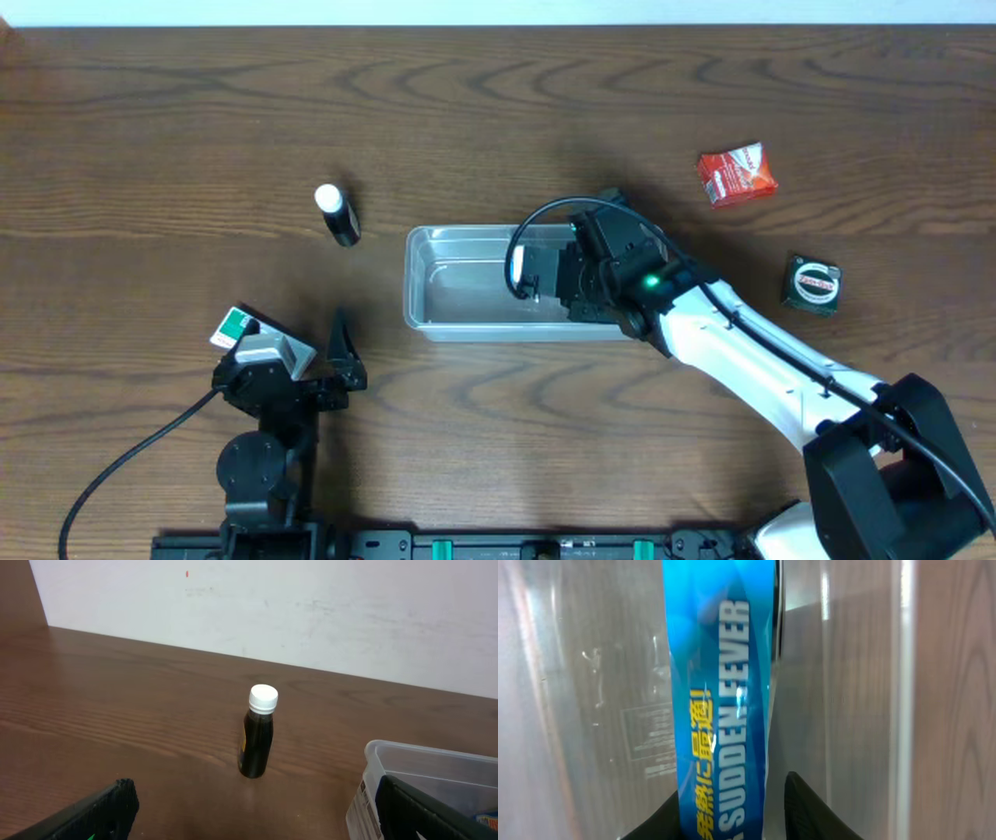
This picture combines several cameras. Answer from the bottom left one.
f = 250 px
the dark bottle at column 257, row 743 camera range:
28 cm
